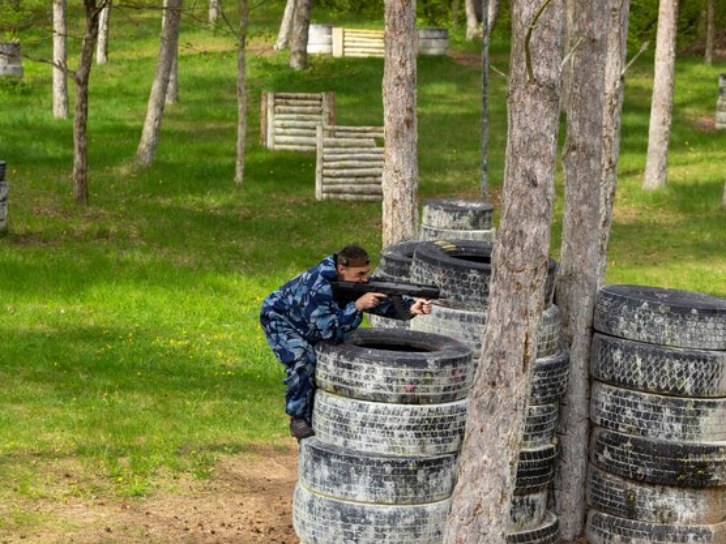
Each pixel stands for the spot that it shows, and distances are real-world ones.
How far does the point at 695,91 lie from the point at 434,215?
134 ft

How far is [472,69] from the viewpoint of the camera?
7109 cm

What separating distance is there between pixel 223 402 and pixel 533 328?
1015 cm

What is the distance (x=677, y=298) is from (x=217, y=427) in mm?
5399

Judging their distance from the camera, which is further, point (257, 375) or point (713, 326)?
point (257, 375)

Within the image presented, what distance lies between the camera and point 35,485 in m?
19.5

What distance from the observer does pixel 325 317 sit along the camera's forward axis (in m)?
16.4

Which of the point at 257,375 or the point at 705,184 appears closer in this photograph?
the point at 257,375

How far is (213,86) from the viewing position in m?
65.2

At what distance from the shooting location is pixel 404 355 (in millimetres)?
15806

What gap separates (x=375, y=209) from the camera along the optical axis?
44.6 metres

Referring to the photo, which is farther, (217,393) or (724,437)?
(217,393)

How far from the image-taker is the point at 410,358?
1571 cm

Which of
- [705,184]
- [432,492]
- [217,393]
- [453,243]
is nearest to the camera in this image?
[432,492]

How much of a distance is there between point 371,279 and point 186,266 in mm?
17776

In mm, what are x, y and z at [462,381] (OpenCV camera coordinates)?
(635, 698, 16066)

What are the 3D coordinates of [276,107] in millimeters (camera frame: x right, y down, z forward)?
(-1804, -3419, 52461)

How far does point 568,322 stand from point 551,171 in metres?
4.43

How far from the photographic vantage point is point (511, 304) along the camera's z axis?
14348 mm

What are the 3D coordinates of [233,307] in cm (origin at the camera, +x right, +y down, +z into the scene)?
(-161, 44, 3131)

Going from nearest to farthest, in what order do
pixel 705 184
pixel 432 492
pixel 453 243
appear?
pixel 432 492 < pixel 453 243 < pixel 705 184

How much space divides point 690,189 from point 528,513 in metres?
31.6

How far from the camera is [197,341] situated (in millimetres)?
28274
